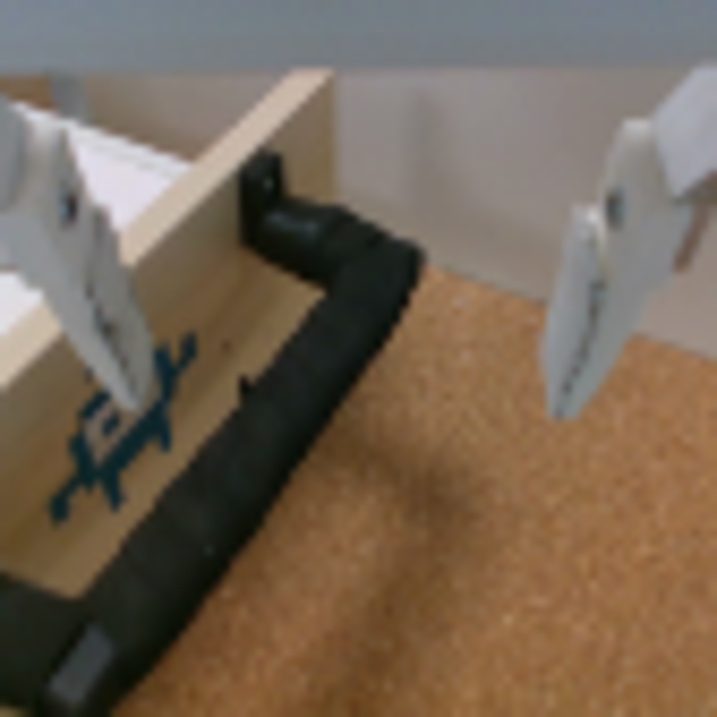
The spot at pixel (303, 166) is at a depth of 41.0 cm.
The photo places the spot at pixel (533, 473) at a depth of 48.0 cm.
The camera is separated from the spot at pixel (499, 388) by 51.9 cm.
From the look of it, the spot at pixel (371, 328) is 32.9 cm from the camera.
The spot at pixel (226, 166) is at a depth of 35.7 cm.
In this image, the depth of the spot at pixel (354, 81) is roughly 53.6 cm.
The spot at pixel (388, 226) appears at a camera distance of 59.0 cm.
